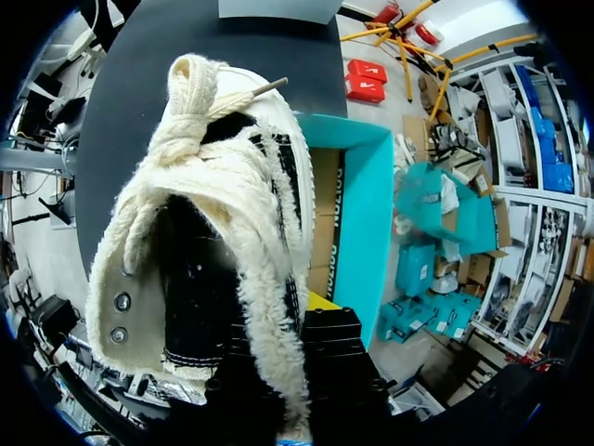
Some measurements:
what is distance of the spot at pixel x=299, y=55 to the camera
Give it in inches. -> Roughly 13.1 inches
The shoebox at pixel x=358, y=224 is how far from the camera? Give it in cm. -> Roughly 32.1 centimetres
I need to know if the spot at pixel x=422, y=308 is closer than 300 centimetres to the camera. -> Yes
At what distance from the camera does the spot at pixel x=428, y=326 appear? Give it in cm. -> Roughly 123.4 centimetres
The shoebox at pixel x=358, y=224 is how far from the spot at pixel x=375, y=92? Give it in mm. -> Roughly 1266 millimetres
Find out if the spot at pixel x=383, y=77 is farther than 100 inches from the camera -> No
